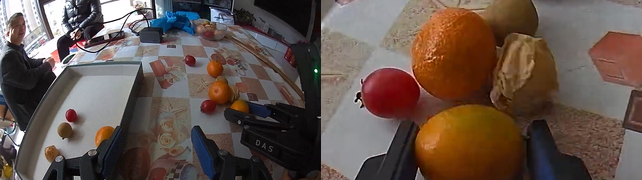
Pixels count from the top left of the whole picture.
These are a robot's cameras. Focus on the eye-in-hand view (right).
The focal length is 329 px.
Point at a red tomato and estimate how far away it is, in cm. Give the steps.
Pixel: (390, 92)
Endpoints: (361, 83), (417, 102)
Apparent size = √((417 − 361)² + (102 − 83)²) = 59 px
Actual size ≈ 2.5 cm
Distance = focal length × actual size / apparent size = 329 × 2.5 / 59 = 13.9 cm
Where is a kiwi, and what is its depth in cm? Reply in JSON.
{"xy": [513, 11], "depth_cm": 13.9}
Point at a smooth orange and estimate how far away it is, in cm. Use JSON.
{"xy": [469, 152], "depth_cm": 10.0}
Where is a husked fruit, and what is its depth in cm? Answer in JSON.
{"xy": [523, 75], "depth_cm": 11.8}
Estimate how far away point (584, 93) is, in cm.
13.5
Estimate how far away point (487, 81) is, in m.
0.131
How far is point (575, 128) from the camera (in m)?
0.126
